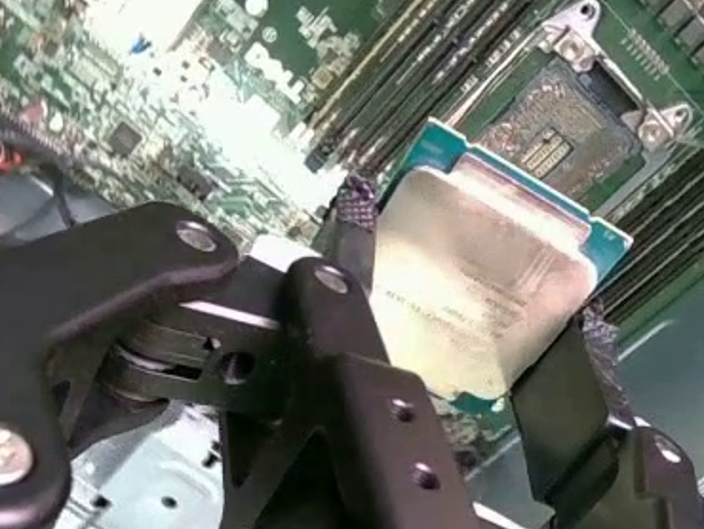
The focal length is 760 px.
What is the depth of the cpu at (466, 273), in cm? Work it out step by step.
Actual size: about 4.2 cm
Edges: (379, 217), (558, 332)
Size in pixels = sqrt((558 - 379)^2 + (332 - 217)^2) = 213 px
Distance from the camera = focal length * actual size / size in pixels = 760 * 4.2 / 213 = 15.0 cm
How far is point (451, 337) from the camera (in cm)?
15.2
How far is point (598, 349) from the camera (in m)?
0.14
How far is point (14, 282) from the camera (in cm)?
8.0
